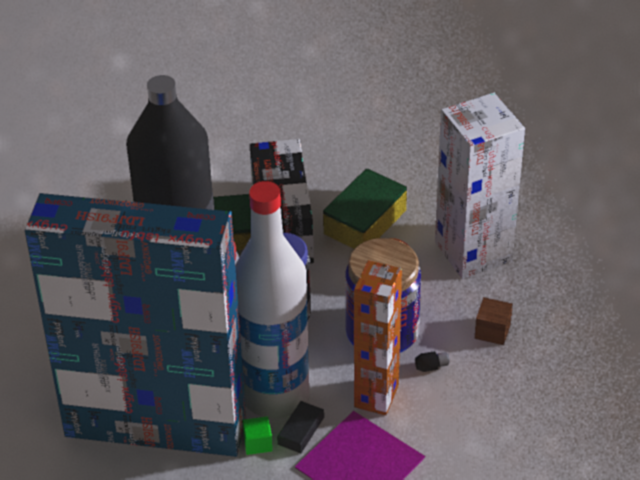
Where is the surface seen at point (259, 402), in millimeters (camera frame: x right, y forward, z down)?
(-65, 1800, 175)

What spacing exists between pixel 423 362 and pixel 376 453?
0.417 ft

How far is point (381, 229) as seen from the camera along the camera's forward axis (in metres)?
2.001

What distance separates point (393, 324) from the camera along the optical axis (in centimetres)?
173.6

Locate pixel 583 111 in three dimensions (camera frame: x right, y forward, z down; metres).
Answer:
(0.343, 2.171, -0.167)

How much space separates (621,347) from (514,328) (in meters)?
0.122

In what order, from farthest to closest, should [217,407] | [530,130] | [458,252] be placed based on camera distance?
[530,130]
[458,252]
[217,407]

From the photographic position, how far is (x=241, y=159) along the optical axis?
211.4 centimetres

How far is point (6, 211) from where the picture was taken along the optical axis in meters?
2.053

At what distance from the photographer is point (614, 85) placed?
7.243ft

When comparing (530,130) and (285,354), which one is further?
(530,130)

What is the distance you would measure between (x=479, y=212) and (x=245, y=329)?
0.330 meters

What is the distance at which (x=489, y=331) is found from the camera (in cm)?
187.5

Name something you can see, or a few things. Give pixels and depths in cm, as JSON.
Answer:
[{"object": "cube", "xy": [257, 435], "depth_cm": 176.1}, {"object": "box", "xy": [478, 184], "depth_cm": 185.9}]

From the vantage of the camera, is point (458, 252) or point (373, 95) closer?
point (458, 252)

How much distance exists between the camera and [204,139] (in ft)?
5.844

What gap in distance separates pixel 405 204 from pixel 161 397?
45.6 cm

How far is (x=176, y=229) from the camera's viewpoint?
5.171ft
